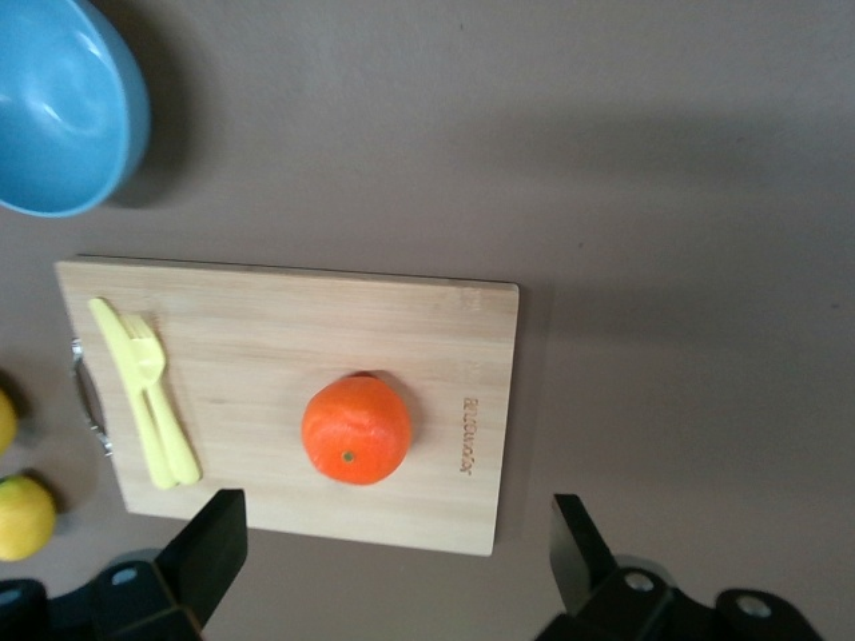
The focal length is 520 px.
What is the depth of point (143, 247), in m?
0.37
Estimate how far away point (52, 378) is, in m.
0.43
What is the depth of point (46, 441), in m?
0.46
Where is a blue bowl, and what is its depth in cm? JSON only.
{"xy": [52, 99], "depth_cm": 32.1}
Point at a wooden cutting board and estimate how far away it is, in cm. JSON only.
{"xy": [266, 346], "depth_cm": 37.7}
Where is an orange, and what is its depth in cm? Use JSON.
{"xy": [354, 429], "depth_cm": 33.2}
